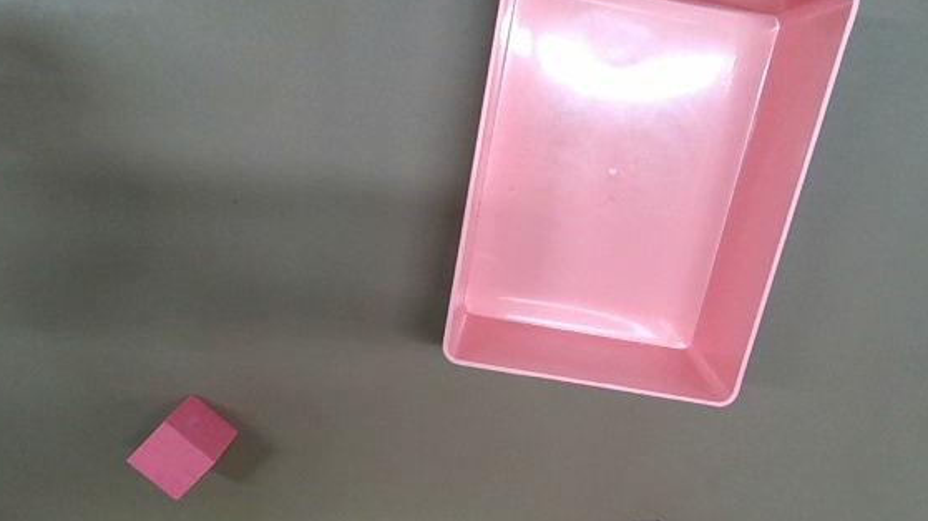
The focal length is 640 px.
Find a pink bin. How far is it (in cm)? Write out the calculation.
Position in the image: (659, 85)
Opposite edges: (478, 139), (796, 199)
Size in pixels = sqrt((796 - 478)**2 + (199 - 139)**2) = 324 px
True size ~ 25.7 cm
Distance = focal length * true size / size in pixels = 640 * 25.7 / 324 = 50.8 cm
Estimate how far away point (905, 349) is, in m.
0.609
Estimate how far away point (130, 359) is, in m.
0.631
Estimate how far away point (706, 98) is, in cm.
54.6
